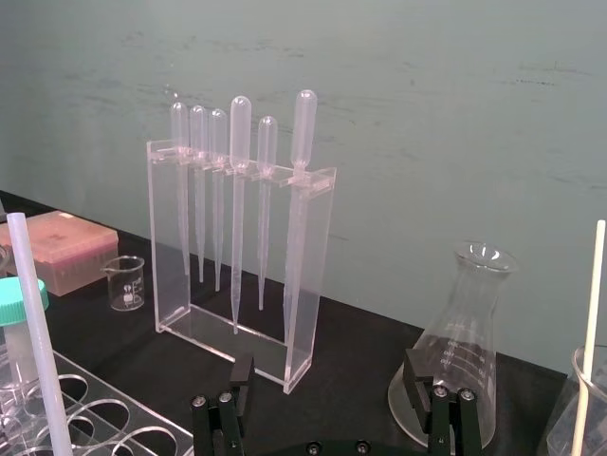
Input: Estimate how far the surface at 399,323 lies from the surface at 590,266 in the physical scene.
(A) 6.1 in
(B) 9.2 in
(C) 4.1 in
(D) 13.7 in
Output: (D)
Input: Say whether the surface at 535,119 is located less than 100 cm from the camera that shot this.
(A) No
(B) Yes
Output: (B)
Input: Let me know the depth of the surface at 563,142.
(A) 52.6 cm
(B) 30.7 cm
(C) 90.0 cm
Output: (A)
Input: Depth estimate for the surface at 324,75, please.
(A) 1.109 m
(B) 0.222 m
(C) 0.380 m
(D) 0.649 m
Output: (D)
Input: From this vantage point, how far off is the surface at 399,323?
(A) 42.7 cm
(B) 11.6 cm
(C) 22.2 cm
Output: (A)
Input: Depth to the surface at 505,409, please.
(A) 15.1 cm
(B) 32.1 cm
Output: (B)
